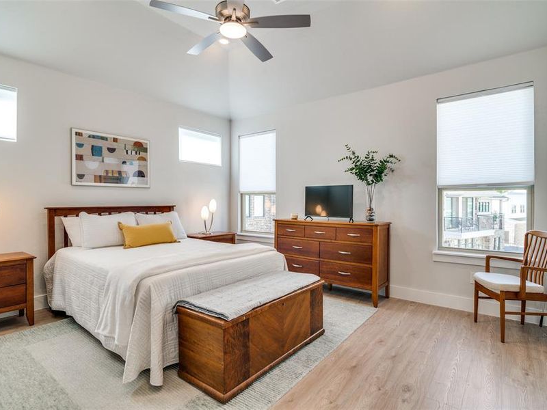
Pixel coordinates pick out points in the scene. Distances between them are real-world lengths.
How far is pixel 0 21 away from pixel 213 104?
2.81 m

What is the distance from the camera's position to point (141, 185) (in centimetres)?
448

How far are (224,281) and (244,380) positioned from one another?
0.81m

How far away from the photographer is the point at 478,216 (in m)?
3.56

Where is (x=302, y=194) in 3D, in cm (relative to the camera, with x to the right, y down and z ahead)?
(47, -17, 492)

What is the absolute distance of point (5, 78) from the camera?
10.8 ft

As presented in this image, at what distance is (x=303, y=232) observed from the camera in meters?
4.30

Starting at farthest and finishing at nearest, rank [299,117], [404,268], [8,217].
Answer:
[299,117], [404,268], [8,217]

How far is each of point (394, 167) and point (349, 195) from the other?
67 cm

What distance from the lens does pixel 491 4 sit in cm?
289

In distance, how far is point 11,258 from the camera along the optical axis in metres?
2.98

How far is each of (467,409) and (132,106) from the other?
4832 millimetres

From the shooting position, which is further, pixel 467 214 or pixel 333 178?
pixel 333 178

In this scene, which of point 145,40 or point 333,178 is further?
point 333,178

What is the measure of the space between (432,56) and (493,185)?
1.62 m

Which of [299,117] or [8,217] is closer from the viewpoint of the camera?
[8,217]

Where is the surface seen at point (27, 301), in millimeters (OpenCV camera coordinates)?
(-2418, 946, 3066)

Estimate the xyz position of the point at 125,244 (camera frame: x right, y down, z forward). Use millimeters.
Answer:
(-1680, 454, 3523)

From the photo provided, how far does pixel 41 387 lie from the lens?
2092mm

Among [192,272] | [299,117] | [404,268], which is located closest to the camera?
[192,272]

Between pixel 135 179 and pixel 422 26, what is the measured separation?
13.3 feet

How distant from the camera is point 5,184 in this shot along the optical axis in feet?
10.8

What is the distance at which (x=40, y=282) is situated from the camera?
3541 mm
